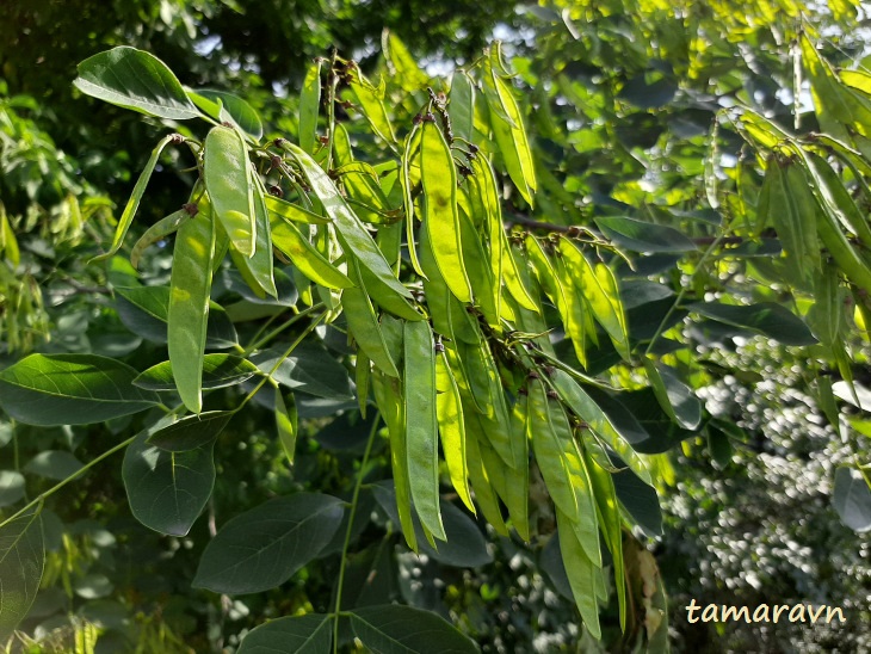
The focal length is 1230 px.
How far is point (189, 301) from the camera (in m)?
0.228
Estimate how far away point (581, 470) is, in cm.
25.7
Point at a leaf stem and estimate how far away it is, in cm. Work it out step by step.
Location: (347, 535)
Endpoints: (333, 652), (376, 413)
Apparent size = sqrt((376 - 333)^2 + (652 - 413)^2) = 243 px
Real size: about 6.5 cm
Distance = focal length * real size / apparent size = 1230 * 6.5 / 243 = 32.9 cm
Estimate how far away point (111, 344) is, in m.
0.435
